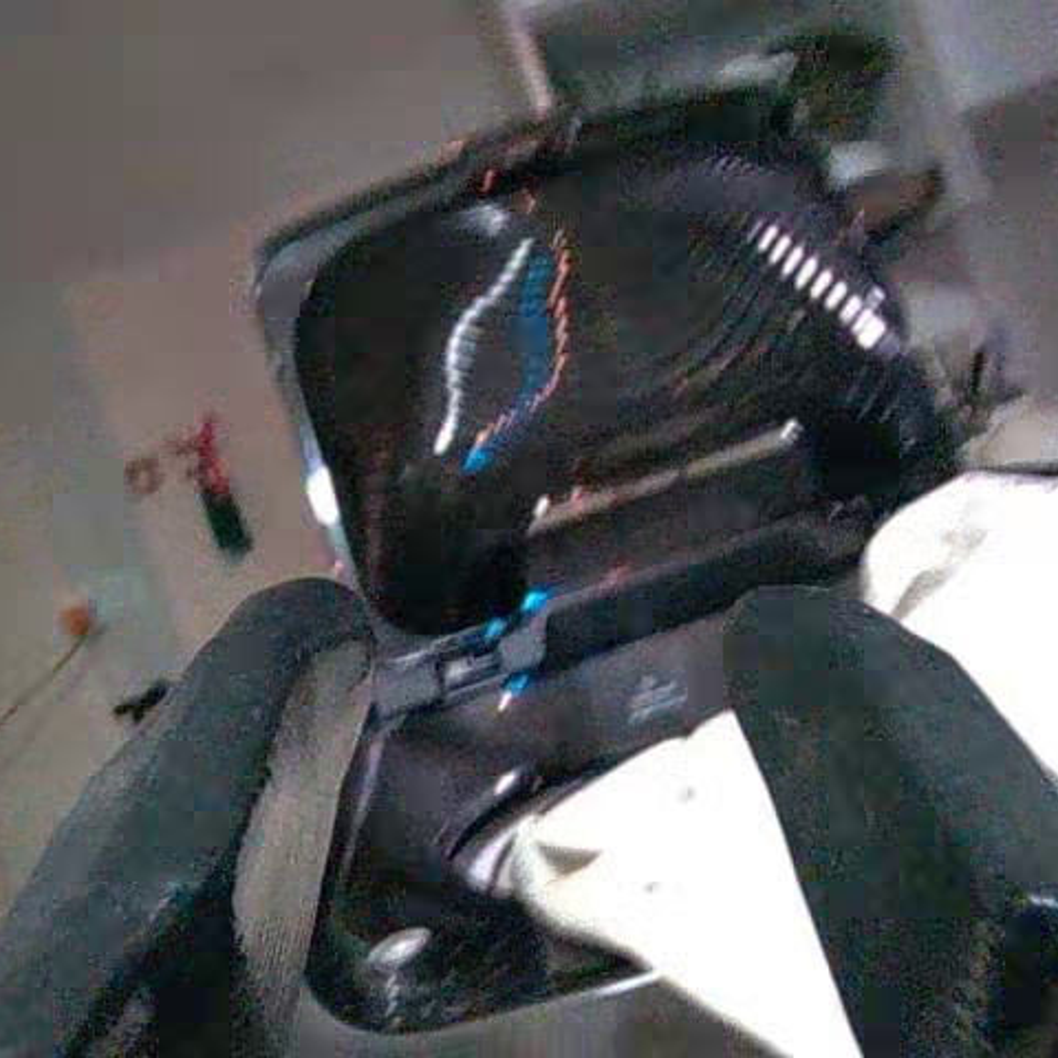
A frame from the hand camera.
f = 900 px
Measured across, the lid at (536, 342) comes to 41.0 centimeters.
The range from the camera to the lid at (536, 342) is 60.8 centimeters.
